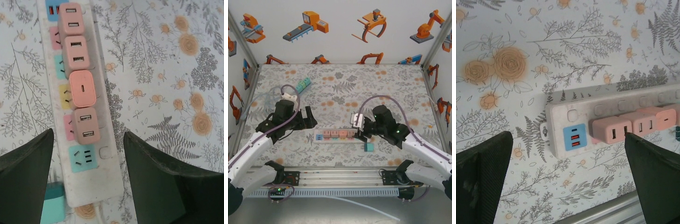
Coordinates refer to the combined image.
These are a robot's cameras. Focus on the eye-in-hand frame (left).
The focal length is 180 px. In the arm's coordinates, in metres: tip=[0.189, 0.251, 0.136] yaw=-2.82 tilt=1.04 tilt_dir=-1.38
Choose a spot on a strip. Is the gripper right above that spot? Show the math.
Strip: pixel (109, 182)
Where the gripper would land: (78, 136)
Offset right in the picture ~ 0.051 m
Offset up in the picture ~ -0.060 m
Picture right, in the arm's axes = (cos(yaw), sin(yaw)) = (cos(-2.82), sin(-2.82)) = (-0.949, -0.316)
Picture up, in the arm's axes = (-sin(yaw), cos(yaw)) = (0.316, -0.949)
Move = offset right * picture right + offset up * picture up = 0.051 * (-0.949, -0.316) + (-0.060) * (0.316, -0.949) = (-0.067, 0.041) m
Goal = tip + move = (0.189, 0.251) + (-0.067, 0.041) = (0.122, 0.292) m
Length of the move = sqrt((-0.067)**2 + 0.041**2) = 0.079 m
Lined up (within 0.02 m)? 0.079 >= 0.02, so no
